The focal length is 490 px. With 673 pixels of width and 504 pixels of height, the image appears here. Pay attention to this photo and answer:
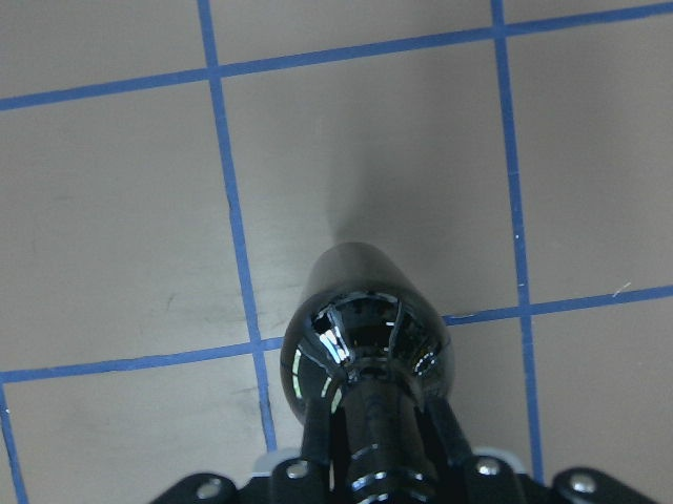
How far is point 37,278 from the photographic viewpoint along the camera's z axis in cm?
42.9

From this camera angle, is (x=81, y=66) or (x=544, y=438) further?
(x=544, y=438)

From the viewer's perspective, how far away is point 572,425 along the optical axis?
0.442 meters

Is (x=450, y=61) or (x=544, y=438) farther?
(x=544, y=438)

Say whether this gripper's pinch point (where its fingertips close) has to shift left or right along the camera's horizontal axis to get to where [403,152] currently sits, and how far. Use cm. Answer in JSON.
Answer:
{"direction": "right", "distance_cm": 4.1}

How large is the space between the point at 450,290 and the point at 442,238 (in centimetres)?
4.6

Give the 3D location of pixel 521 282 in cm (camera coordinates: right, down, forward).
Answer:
(15.8, 2.8, 42.7)

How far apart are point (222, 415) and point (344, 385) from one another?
0.318m

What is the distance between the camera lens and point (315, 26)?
402 mm

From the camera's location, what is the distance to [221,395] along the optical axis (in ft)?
1.445

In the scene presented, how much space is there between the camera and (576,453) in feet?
1.462

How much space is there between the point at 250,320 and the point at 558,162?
30.0 cm

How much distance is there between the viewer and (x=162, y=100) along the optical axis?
1.347 ft

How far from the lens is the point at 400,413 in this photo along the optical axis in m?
0.139

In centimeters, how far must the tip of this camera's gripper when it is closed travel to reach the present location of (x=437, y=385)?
4.0

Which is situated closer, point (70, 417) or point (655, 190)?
point (655, 190)

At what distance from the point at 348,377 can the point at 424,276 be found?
271 millimetres

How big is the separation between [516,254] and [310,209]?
0.603ft

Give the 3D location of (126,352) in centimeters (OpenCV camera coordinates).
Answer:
(-19.3, 9.1, 43.7)

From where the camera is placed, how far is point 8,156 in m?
0.417

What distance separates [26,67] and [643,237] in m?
0.547

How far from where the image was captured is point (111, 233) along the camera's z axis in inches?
16.70

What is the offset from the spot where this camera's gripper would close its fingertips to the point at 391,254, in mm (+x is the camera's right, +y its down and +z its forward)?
(32, -55, 264)

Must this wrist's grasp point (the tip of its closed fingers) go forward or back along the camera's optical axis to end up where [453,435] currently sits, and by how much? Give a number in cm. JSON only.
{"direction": "back", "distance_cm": 2.9}

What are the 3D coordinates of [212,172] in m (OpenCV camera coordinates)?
(-0.110, -0.067, 0.417)
